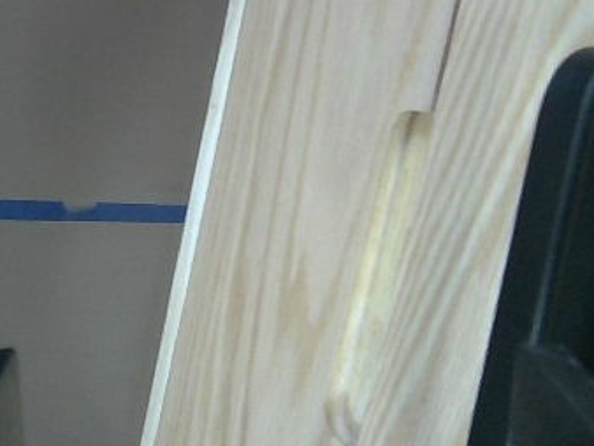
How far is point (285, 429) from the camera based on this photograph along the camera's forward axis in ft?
1.09

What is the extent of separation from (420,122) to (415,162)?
0.01 metres

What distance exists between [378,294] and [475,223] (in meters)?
0.05

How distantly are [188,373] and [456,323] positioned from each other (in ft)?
0.60

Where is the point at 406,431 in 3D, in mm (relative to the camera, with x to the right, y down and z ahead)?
(35, 66, 273)

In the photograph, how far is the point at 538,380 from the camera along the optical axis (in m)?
0.14

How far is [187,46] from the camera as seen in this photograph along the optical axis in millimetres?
402

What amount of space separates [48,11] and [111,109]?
5.6 centimetres

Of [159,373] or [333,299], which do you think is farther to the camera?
[159,373]

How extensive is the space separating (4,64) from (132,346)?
16.2 centimetres

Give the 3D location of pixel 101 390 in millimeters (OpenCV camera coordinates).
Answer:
(-102, 88, 426)

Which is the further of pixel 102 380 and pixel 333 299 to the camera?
pixel 102 380

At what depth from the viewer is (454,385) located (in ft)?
0.85

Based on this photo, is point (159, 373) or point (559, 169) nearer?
point (559, 169)

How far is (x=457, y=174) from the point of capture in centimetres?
26.6

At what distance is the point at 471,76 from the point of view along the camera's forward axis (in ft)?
0.87

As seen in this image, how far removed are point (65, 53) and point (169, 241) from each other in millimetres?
112

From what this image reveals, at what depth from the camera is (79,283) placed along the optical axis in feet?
1.33

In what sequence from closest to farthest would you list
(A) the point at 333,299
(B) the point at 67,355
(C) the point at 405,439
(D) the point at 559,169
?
1. (D) the point at 559,169
2. (C) the point at 405,439
3. (A) the point at 333,299
4. (B) the point at 67,355

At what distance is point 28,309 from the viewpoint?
393 mm

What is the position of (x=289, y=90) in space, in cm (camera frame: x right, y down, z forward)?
(-0.4, -5.8, 35.7)

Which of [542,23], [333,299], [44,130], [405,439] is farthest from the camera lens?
[44,130]

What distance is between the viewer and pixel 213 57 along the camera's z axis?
1.350 ft
